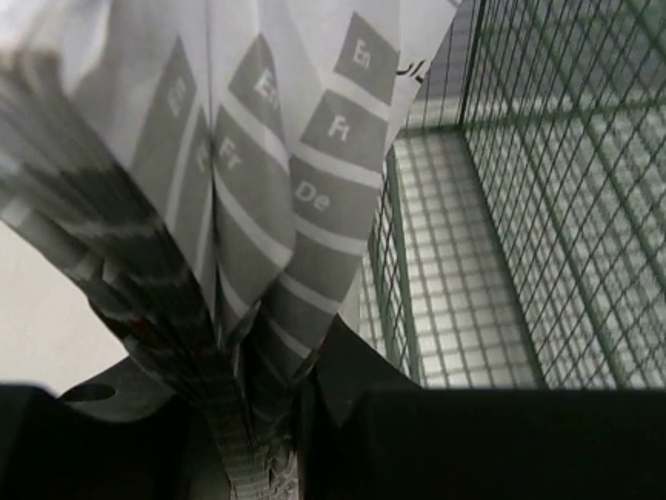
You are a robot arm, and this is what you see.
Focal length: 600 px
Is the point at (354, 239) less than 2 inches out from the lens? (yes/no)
no
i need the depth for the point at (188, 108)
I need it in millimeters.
roughly 62 millimeters
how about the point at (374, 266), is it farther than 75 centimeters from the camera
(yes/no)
no
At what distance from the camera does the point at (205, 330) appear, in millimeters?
roughly 73 millimeters
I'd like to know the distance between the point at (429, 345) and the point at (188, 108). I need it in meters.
roughly 0.33 meters
